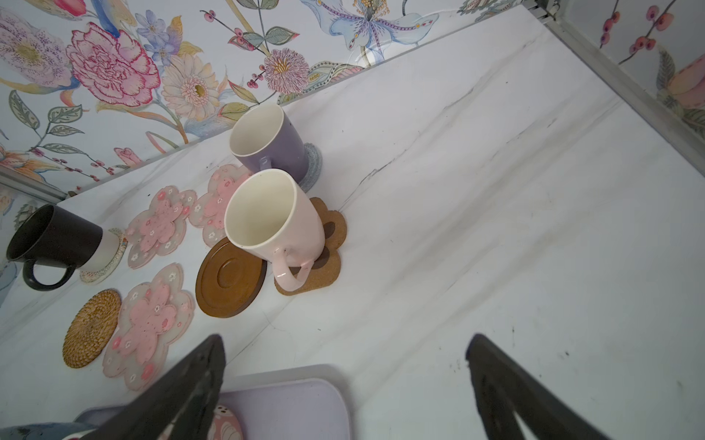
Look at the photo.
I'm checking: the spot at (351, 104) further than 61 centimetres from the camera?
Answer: No
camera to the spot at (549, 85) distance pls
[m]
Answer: The camera is 0.314 metres from the spot at (549, 85).
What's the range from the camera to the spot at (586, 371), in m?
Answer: Looks like 0.193 metres.
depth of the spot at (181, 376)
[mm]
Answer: Estimated at 71 millimetres.
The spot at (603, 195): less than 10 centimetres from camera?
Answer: No
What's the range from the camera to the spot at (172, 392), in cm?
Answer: The camera is 6.7 centimetres from the spot at (172, 392).
